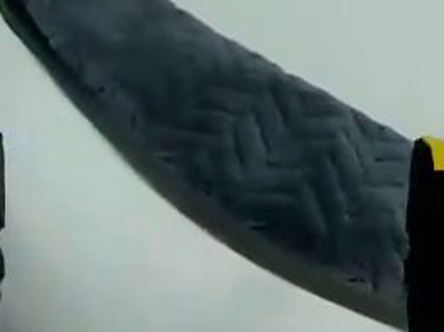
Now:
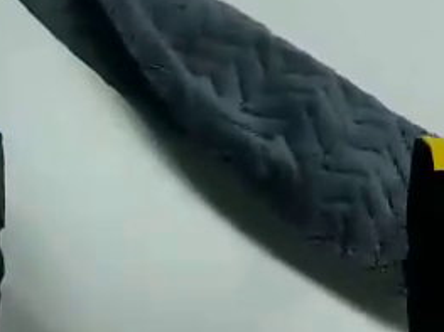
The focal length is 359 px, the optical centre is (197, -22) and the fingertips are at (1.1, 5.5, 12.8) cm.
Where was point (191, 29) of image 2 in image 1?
[199, 75]
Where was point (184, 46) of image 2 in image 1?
[187, 88]
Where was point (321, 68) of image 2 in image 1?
[338, 106]
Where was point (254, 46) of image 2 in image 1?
[267, 88]
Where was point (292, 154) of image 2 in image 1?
[293, 179]
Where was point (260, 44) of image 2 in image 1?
[274, 86]
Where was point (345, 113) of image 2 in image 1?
[364, 151]
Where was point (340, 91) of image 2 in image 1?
[356, 127]
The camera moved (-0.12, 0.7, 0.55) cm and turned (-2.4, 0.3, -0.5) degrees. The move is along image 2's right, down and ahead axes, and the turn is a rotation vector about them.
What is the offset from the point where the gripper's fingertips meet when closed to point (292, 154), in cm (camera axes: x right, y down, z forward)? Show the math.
Match in image 1: (293, 179)
Lens distortion: too large to triangulate
Depth: about 14.2 cm
Right of the camera: about 4.2 cm
Down from the camera: about 7.8 cm
From the fingertips = (right, down, depth) - fingertips = (4.2, 7.8, 14.2) - (1.1, 5.5, 12.8) = (3.1, 2.3, 1.4) cm
Between the fingers? no
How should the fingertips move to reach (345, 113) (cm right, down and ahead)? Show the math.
Match in image 1: (364, 151)
Lens distortion: too large to triangulate
Depth: about 16.4 cm
Right of the camera: about 7.6 cm
Down from the camera: about 7.0 cm
From the fingertips = (right, down, depth) - fingertips = (7.6, 7.0, 16.4) - (1.1, 5.5, 12.8) = (6.5, 1.5, 3.6) cm
Between the fingers? no
